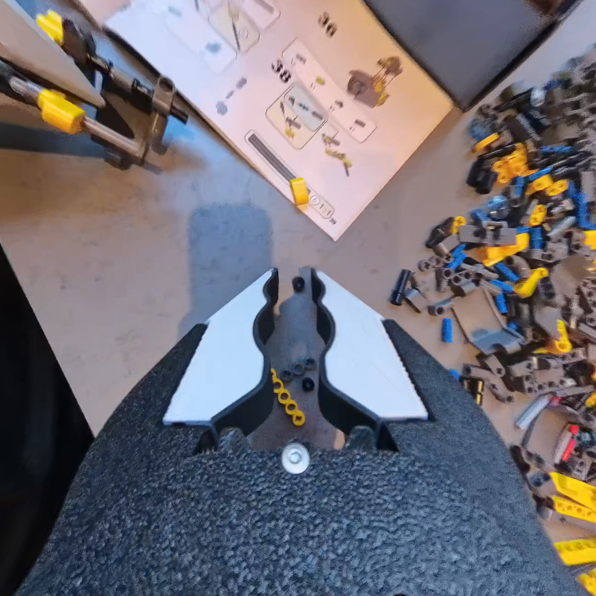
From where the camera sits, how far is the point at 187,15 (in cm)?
13.8

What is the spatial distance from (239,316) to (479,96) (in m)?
0.20

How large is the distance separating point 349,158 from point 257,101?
0.07m

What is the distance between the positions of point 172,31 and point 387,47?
0.433 ft

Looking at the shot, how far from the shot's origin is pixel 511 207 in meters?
0.17

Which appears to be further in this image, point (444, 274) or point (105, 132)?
point (444, 274)

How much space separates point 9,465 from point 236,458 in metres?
0.18

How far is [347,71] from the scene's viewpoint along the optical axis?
0.16m

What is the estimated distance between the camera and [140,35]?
0.14m

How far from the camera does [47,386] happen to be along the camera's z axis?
15.1cm

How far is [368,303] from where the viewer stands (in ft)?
0.53

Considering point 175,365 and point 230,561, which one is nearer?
point 230,561

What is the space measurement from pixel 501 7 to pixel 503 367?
199 millimetres

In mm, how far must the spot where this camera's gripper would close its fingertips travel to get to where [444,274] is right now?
99

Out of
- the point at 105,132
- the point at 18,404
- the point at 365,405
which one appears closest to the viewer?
the point at 365,405

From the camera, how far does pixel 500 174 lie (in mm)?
170

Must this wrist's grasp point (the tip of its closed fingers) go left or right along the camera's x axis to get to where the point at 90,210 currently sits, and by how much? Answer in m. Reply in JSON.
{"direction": "left", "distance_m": 0.119}

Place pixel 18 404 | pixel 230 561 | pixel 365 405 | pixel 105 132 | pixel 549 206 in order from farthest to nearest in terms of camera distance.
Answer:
pixel 549 206
pixel 18 404
pixel 105 132
pixel 365 405
pixel 230 561

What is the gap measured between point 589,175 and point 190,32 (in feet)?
0.89

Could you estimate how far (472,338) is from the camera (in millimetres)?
166

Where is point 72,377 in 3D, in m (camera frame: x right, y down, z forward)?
(-0.127, 0.045, 0.141)

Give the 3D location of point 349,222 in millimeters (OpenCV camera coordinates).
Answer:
(33, -49, 162)

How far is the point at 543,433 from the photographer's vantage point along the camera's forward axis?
0.570 ft

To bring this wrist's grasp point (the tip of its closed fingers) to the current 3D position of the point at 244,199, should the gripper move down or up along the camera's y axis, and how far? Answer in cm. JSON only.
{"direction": "up", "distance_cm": 4.7}

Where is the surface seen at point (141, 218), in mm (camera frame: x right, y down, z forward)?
(-92, -47, 147)

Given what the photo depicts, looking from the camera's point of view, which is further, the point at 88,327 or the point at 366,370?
the point at 88,327

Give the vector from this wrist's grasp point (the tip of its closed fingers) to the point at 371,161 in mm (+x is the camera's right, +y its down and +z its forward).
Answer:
(49, -75, 11)
